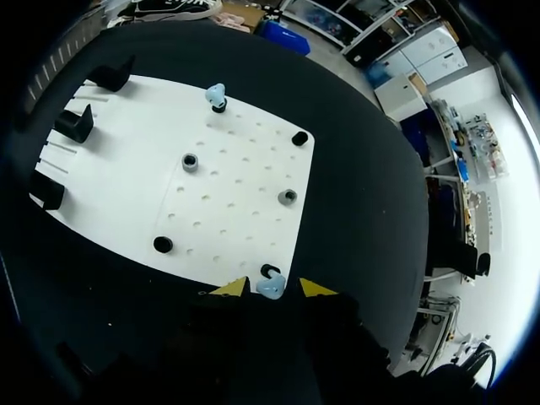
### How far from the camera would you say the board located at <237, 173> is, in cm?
13.5

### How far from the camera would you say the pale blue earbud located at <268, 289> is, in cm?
10.2

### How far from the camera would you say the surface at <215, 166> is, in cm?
12.9

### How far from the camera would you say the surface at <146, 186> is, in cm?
10.6

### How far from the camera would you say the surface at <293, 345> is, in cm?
14.1

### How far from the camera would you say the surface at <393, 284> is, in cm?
21.9

